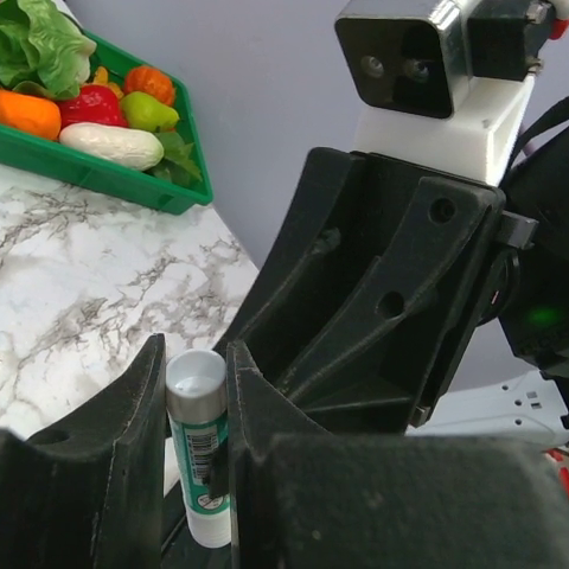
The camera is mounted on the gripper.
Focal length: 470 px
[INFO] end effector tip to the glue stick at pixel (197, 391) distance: 52 millimetres
